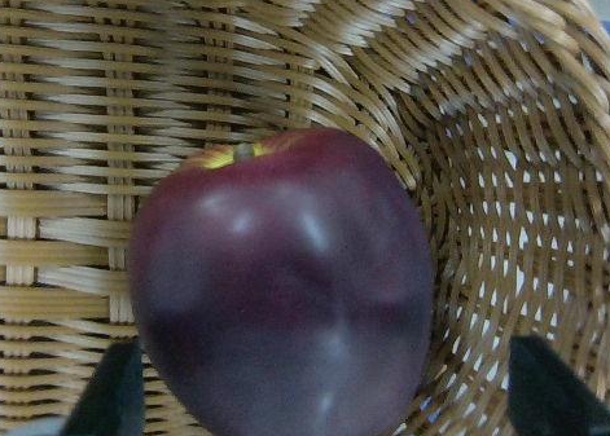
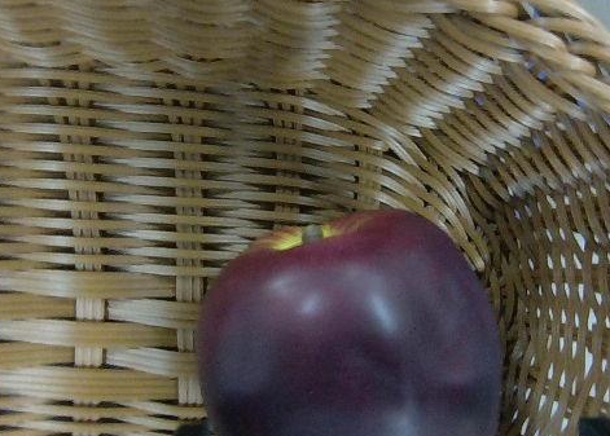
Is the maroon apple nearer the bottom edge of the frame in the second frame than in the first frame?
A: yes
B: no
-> A
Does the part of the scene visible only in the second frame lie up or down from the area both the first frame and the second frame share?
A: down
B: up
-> B
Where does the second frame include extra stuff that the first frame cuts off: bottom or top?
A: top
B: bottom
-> A
